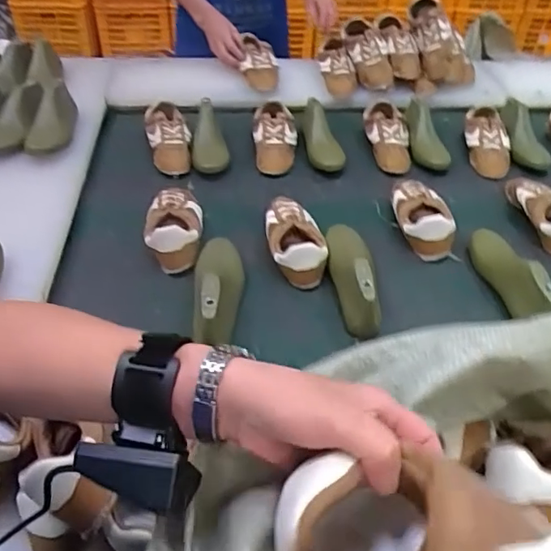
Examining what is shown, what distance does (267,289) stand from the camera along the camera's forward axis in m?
0.96

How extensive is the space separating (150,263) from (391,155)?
23.61 inches

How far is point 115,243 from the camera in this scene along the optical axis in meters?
0.99

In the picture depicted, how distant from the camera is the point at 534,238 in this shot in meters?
1.08

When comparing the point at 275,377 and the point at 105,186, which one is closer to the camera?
the point at 275,377

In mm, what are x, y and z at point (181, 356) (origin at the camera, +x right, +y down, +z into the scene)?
(-54, 46, 316)

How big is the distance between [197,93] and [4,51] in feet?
1.55

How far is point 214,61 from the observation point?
1408 mm

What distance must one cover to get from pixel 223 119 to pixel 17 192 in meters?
0.49

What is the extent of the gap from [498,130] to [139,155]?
0.79 meters

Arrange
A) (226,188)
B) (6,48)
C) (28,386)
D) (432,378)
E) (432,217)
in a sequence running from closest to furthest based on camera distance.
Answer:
1. (28,386)
2. (432,378)
3. (432,217)
4. (226,188)
5. (6,48)

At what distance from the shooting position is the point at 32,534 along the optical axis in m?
0.52

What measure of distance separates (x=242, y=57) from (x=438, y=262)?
0.73 m

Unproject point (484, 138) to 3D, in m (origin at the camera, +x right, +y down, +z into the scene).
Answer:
(0.463, -0.302, 1.228)

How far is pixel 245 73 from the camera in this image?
135.9 centimetres

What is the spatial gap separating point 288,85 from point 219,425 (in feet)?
4.35

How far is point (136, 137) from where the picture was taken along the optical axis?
1213 mm

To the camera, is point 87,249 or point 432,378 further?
point 87,249

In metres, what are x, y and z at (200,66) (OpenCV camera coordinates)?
(-0.189, -0.528, 1.402)

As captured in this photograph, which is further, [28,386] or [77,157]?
[77,157]

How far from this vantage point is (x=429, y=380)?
0.39 metres

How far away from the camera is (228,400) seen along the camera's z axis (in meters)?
0.30

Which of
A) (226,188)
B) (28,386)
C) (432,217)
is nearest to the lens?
(28,386)
